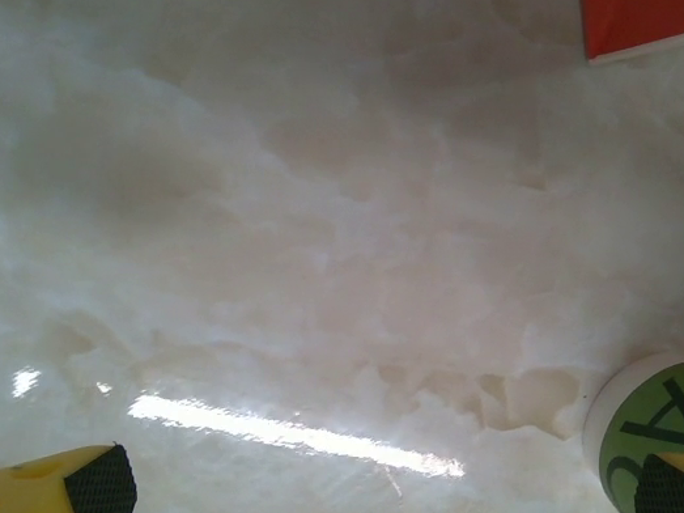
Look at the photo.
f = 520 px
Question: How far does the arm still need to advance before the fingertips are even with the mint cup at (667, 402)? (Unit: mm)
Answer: about 64 millimeters

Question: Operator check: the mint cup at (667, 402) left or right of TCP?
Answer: right

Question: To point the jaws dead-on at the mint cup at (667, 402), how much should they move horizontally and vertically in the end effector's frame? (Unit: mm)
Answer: 91 millimeters right, 34 millimeters down

